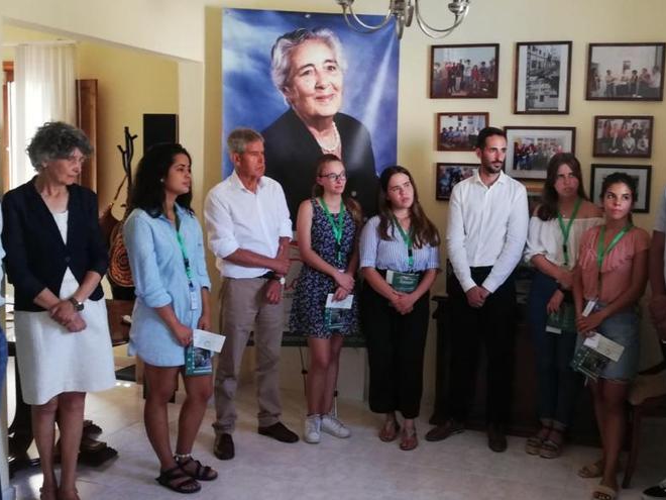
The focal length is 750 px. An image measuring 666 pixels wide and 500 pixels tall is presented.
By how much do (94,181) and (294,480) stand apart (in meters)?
3.55

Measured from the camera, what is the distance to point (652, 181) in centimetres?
418

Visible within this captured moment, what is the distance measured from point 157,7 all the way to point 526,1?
2099 millimetres

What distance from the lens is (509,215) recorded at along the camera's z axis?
3817mm

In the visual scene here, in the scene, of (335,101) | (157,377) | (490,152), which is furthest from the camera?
(335,101)

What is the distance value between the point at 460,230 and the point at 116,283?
88.4 inches

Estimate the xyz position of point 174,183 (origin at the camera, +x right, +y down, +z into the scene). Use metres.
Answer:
(-0.66, -0.28, 3.18)

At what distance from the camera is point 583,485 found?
3426mm

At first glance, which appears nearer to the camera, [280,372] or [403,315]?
[403,315]

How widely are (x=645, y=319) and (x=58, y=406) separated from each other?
3.07 meters

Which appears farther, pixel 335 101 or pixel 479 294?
pixel 335 101

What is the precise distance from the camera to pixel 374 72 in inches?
179

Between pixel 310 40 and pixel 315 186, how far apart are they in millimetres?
1055

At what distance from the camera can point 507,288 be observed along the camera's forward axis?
12.6 ft

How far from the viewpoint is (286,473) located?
3561 mm

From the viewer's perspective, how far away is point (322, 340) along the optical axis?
3.92m

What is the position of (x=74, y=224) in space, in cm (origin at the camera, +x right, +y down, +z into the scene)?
(-100, -10, 295)

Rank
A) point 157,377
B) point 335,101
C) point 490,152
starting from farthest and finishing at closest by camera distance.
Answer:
point 335,101
point 490,152
point 157,377

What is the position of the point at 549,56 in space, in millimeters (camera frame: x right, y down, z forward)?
(1252, -1122, 4280)

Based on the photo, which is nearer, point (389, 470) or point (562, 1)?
point (389, 470)

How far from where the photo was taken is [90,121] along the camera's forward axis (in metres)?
6.09

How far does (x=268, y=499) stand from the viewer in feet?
10.7

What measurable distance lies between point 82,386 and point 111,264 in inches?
73.5
